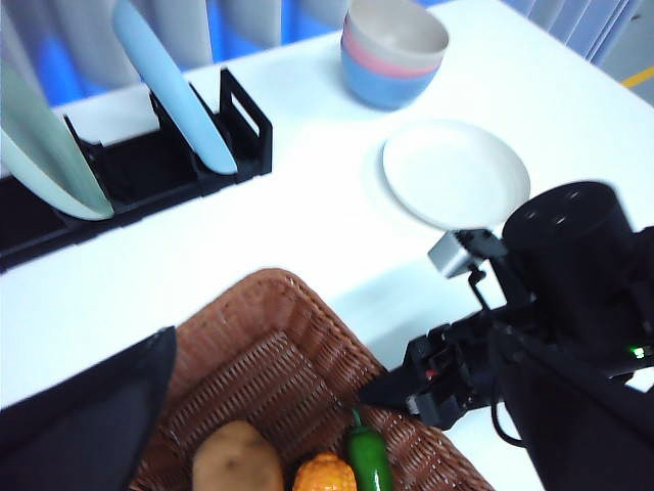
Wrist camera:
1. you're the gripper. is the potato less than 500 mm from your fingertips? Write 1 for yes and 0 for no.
1
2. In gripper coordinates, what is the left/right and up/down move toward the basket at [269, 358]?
63 mm to the left and 185 mm down
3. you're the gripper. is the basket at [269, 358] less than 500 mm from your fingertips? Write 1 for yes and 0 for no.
1
